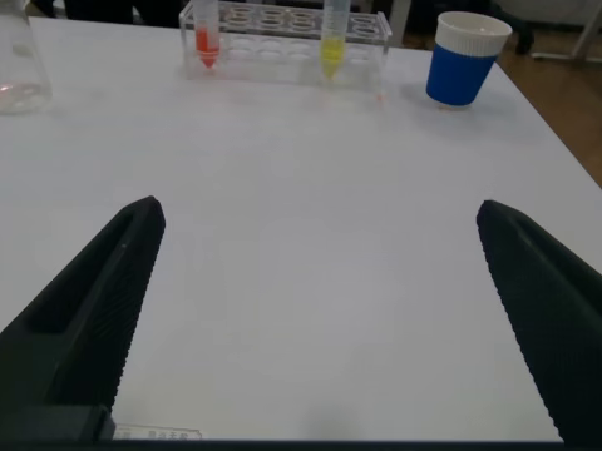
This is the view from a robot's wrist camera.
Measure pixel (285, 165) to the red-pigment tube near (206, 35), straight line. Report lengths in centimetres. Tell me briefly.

That's roughly 21.4 cm.

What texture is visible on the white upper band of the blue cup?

The white upper band appears to have fine vertical ridges.

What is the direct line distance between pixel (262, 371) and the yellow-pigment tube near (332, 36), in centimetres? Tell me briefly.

I'd say 38.5 cm.

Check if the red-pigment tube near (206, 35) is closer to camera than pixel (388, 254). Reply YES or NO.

NO.

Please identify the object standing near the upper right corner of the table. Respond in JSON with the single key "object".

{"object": "cup"}

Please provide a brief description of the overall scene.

The photograph shows a white tabletop viewed between two dark gripper fingers. Several items stand towards the far side of the table, including a transparent rack holding tubes of coloured contents, a blue and white cup, and a clear glass or plastic vessel. The middle of the table is empty.

